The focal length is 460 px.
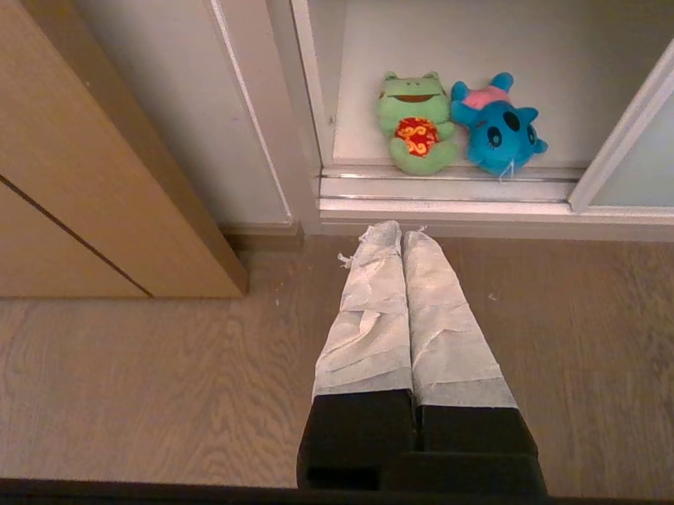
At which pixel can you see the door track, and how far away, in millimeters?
[444, 189], 763 millimeters

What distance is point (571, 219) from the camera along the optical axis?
2.419ft

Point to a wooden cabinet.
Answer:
(45, 176)

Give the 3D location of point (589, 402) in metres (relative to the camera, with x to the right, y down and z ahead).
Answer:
(0.377, 0.224, 0.663)

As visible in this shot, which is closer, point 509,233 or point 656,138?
point 656,138

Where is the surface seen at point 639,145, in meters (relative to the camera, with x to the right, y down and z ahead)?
(0.398, -0.141, 0.583)

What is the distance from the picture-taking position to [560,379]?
68.1 cm

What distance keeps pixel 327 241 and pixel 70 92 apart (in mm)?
516

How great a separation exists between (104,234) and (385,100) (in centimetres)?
46.7

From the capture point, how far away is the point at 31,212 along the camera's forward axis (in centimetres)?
51.9

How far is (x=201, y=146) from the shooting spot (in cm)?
58.7

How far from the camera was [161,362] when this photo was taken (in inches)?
29.57

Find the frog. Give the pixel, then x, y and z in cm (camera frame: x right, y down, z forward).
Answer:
(416, 122), at (12.7, -20.8, 72.9)

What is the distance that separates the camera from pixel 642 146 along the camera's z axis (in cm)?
58.3

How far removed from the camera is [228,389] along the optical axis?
0.722 metres

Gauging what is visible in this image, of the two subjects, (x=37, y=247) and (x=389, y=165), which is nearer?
(x=37, y=247)

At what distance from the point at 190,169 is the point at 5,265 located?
0.310 m

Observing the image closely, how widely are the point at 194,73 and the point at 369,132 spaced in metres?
0.402

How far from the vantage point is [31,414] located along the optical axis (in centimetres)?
73.9
